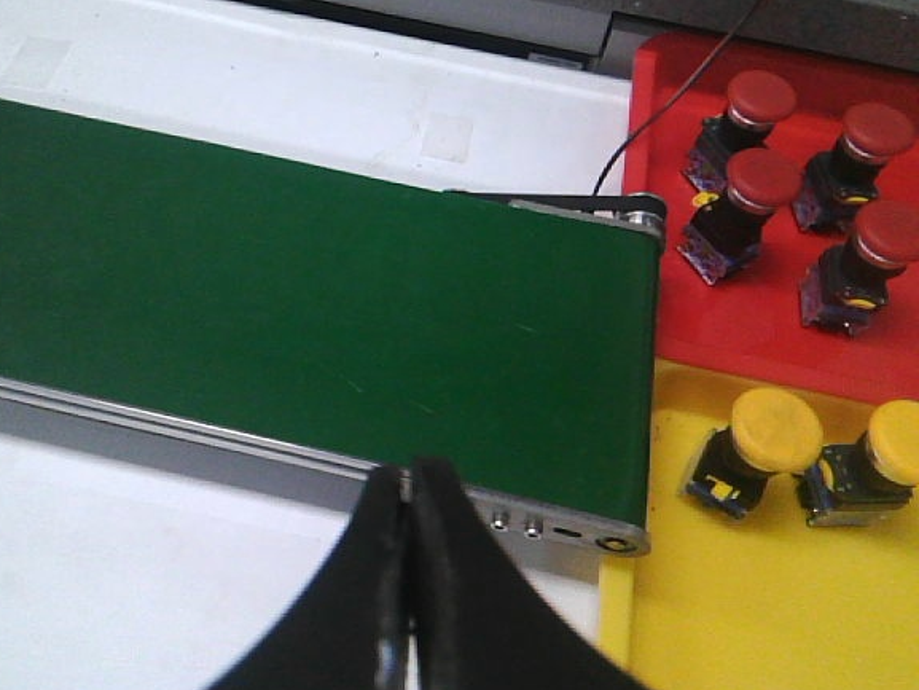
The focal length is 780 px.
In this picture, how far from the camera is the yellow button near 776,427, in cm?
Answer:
32.8cm
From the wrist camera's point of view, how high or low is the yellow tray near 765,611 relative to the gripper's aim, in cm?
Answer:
down: 18.5cm
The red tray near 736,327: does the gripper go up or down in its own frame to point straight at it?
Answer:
down
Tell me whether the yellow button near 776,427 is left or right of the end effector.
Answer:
right
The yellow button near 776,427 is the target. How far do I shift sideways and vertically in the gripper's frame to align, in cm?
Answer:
right: 15.0cm, down: 9.0cm
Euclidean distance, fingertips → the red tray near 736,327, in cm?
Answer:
37.6cm
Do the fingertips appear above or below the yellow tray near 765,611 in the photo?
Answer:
above
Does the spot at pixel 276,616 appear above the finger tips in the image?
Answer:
no
